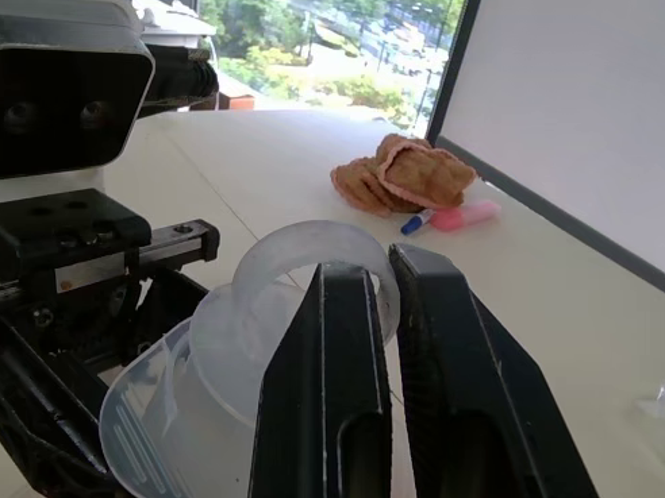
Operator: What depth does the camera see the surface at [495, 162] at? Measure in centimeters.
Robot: 84.4
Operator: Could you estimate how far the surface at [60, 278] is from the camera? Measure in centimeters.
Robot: 13.5
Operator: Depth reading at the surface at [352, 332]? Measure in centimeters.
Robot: 6.9
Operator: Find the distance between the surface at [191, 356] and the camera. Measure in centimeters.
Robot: 10.1
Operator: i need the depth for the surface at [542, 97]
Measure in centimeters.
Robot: 77.0
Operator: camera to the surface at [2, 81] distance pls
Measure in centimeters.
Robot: 10.8
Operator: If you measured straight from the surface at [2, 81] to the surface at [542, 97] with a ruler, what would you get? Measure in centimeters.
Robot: 77.9
